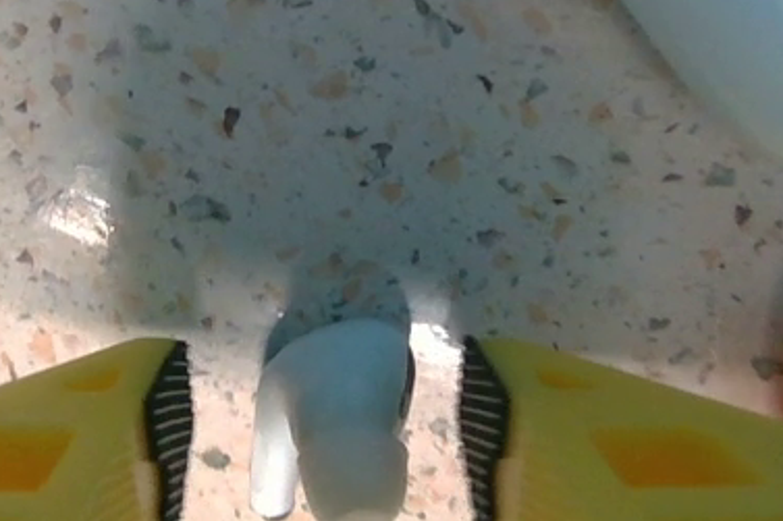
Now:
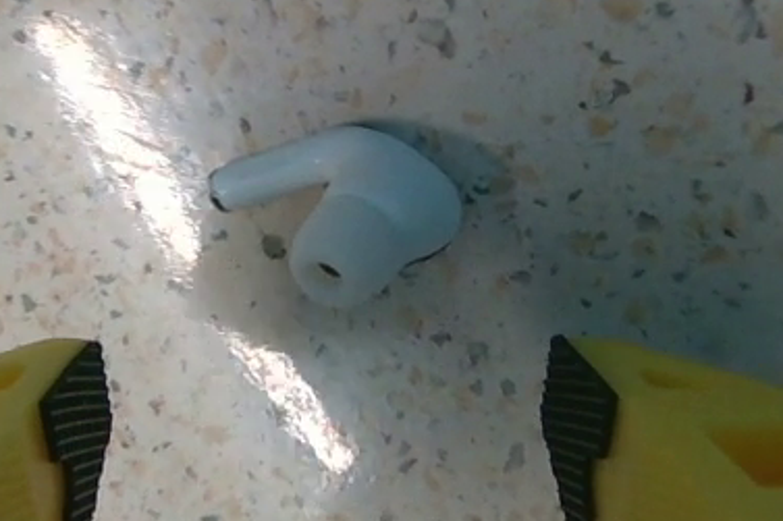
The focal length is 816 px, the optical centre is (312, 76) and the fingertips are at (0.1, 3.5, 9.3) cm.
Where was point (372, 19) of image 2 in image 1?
[142, 231]
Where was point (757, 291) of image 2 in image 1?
[616, 231]
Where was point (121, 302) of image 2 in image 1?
out of view
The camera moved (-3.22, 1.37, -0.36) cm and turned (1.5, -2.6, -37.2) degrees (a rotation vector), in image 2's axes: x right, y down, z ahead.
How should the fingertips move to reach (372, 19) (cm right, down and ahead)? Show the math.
Same point in image 1: (142, 231)
Lens distortion: small
Corrected for the turn = (142, 231) rotated by (-1.5, 2.6, 37.2) degrees = (112, 128)
Shift in x = 112 - 372 = -260 px
Pixels from centre = 112 - 312 = -200 px
Depth = (focal length * move right - pixels from centre * move ahead) / shift = (816 * (-3.22) - (-200) * (-0.36)) / (-260) = (-2627.52 - 72) / (-260) = -2699.52 / (-260) = 10.4 cm
Right of the camera = (x - centre x) * depth / focal length = (372 - 312) * 10.4 / 816 = 0.8 cm
Down from the camera = (y - centre y) * depth / focal length = (19 - 76) * 10.4 / 816 = -0.7 cm
From the fingertips = (right, down, depth) - fingertips = (0.8, -0.7, 10.4) - (0.1, 3.5, 9.3) = (0.7, -4.2, 1.1) cm
Between the fingers? no
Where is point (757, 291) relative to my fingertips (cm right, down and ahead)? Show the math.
Same point in image 1: (616, 231)
Lens distortion: small
Corrected for the turn = (616, 231) rotated by (-1.5, 2.6, 37.2) degrees = (492, 422)
Shift in x = 492 - 757 = -265 px
Pixels from centre = 492 - 312 = 180 px
Depth = (focal length * move right - pixels from centre * move ahead) / shift = (816 * (-3.22) - 180 * (-0.36)) / (-265) = (-2627.52 - (-64.8)) / (-265) = -2562.72 / (-265) = 9.7 cm
Right of the camera = (x - centre x) * depth / focal length = (757 - 312) * 9.7 / 816 = 5.3 cm
Down from the camera = (y - centre y) * depth / focal length = (291 - 76) * 9.7 / 816 = 2.6 cm
From the fingertips = (right, down, depth) - fingertips = (5.3, 2.6, 9.7) - (0.1, 3.5, 9.3) = (5.2, -0.9, 0.4) cm
Between the fingers? no
